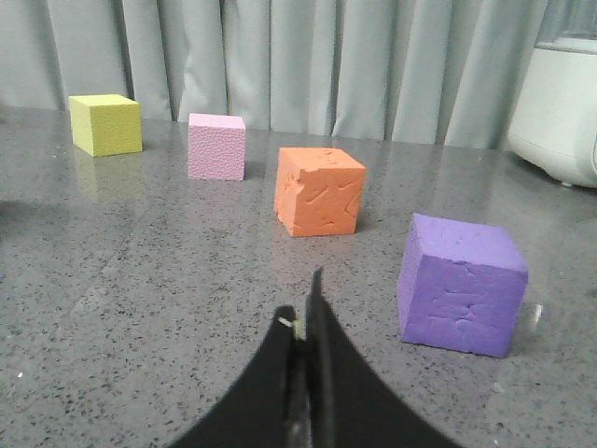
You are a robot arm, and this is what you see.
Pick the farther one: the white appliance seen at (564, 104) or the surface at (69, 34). surface at (69, 34)
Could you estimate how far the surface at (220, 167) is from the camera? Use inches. 19.8
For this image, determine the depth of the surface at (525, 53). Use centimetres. 70.9
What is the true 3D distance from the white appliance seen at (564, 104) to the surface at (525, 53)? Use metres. 0.183
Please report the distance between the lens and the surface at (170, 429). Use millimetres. 203
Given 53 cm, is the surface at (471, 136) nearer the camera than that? no
